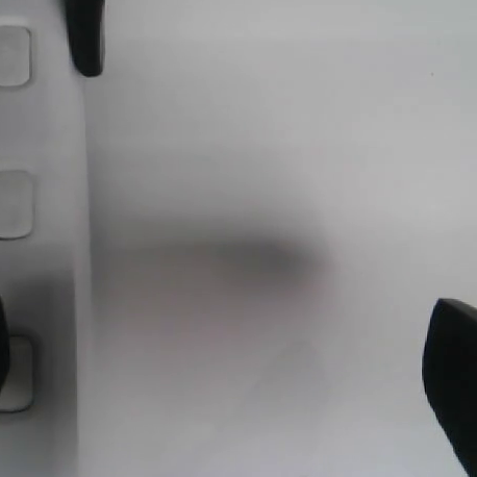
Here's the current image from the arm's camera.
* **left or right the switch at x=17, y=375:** Left
